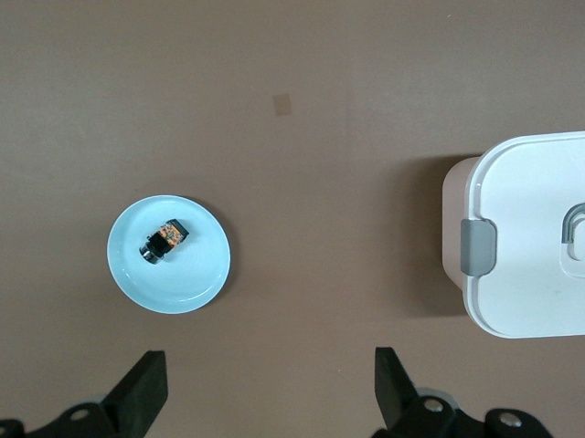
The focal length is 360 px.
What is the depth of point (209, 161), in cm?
52.8
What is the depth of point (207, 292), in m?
0.554
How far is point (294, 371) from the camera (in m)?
0.588
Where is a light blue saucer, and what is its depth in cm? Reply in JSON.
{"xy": [177, 285], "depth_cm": 55.9}
